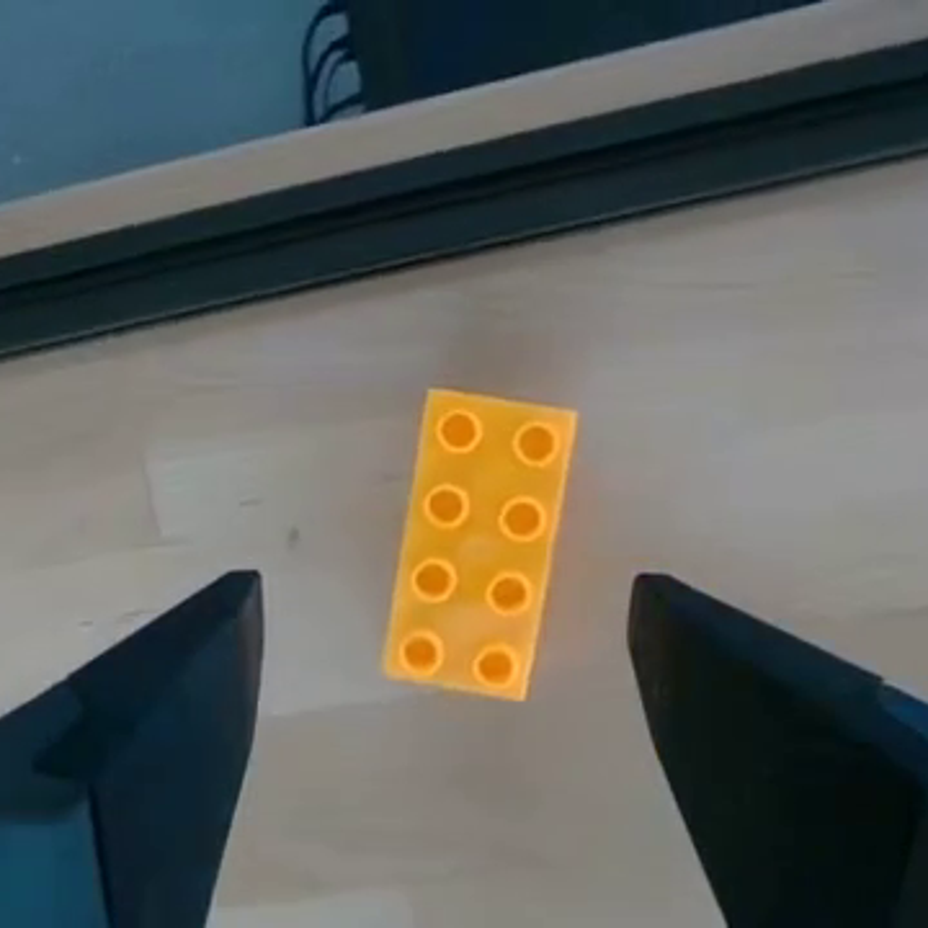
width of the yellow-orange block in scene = 3.2 centimetres.
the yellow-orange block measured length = 6.4 centimetres.
